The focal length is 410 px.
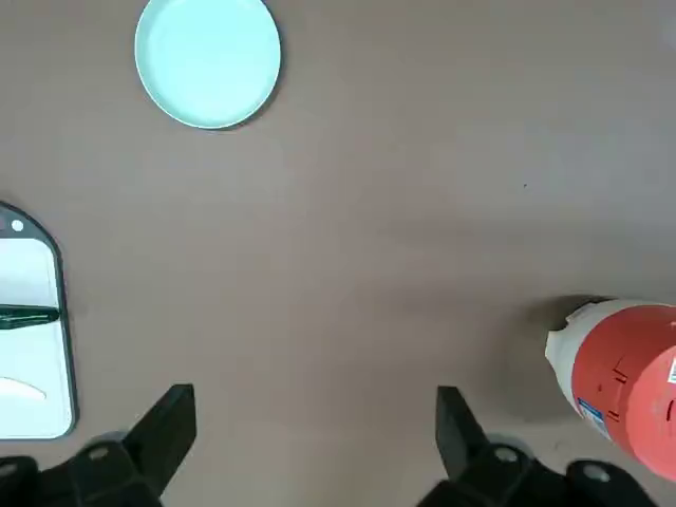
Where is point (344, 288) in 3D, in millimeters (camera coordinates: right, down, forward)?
(7, 42, 588)

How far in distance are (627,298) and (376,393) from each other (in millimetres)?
390

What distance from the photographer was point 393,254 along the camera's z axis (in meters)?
0.58

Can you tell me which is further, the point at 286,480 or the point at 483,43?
the point at 286,480

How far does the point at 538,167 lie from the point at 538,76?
119 millimetres

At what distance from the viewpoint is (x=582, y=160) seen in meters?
0.56

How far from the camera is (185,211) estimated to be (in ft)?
1.88

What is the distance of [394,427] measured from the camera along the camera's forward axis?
62.0 cm

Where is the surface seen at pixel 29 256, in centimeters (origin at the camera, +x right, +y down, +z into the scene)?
(-44.4, -0.5, 58.0)

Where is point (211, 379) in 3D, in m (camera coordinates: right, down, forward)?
(-0.191, 0.180, 0.611)

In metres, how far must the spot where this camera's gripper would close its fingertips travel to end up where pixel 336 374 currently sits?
0.47

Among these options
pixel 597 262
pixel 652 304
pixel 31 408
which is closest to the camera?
pixel 652 304

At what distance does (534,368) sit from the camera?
0.60 metres

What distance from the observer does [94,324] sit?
1.968ft

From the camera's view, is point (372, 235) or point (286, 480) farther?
point (286, 480)

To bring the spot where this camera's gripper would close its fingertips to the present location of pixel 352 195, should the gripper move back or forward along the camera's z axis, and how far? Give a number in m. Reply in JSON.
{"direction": "forward", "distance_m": 0.412}

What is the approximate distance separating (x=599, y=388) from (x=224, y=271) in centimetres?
49.3

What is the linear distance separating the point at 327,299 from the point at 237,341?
0.487 feet

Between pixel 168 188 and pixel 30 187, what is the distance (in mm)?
197

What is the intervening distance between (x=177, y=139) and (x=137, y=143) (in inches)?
2.22

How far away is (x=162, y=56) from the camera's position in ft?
1.77

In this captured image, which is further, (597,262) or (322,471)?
(322,471)

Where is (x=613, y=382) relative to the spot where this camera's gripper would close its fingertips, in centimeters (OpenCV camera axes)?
(30.5, 8.4, 28.5)

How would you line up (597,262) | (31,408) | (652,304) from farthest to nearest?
(31,408) > (597,262) > (652,304)

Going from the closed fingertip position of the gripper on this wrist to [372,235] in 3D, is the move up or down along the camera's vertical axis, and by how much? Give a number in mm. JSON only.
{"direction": "up", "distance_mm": 85}

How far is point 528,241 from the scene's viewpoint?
22.67 inches

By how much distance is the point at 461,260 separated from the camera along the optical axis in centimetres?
58.1
